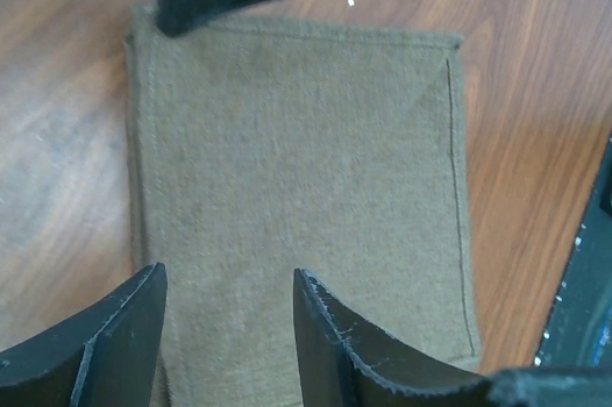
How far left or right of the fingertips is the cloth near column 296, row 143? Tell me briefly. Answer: 36 millimetres to the right, roughly.
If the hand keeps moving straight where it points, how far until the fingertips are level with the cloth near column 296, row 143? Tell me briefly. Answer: Looks like 134 millimetres.
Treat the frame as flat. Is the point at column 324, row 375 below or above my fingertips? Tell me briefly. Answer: The point at column 324, row 375 appears below the fingertips in the frame.
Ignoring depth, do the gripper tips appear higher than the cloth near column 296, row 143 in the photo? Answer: No.
